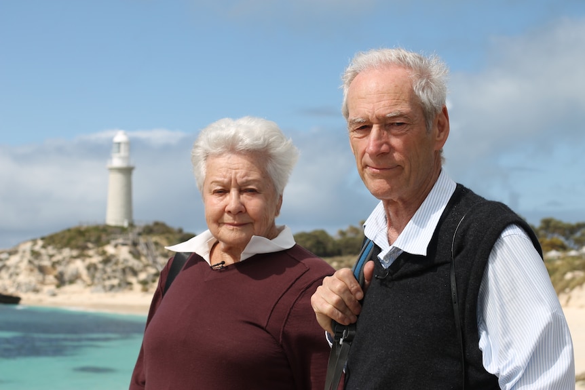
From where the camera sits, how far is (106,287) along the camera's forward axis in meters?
38.3

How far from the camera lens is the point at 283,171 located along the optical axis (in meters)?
2.90

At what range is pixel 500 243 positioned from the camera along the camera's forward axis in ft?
5.30

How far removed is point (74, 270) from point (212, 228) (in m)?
39.2

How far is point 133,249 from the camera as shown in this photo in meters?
41.2

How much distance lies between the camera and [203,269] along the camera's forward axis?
295 cm

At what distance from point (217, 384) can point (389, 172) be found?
1.23m

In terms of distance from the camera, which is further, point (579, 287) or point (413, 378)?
point (579, 287)

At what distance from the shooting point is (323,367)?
102 inches

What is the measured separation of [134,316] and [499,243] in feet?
109

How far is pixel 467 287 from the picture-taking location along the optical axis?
5.37ft

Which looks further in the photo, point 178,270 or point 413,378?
point 178,270

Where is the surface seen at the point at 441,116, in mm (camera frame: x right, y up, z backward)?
(425, 224, -1905)

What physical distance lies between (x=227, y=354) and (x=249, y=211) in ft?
1.94

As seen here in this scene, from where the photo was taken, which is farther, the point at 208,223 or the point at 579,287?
the point at 579,287

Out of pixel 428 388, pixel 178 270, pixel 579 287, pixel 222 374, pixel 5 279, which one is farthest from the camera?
pixel 5 279

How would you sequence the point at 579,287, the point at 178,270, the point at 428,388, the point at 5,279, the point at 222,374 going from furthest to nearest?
the point at 5,279 → the point at 579,287 → the point at 178,270 → the point at 222,374 → the point at 428,388

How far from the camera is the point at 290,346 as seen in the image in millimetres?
2607

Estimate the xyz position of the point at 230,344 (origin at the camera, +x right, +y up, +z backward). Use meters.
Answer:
(-0.24, -0.59, -2.62)

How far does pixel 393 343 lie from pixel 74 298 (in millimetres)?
38783

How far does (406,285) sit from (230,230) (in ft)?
3.85

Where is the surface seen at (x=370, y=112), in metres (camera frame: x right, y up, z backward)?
(0.22, 0.23, -1.87)

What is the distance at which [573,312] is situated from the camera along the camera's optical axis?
56.1 ft
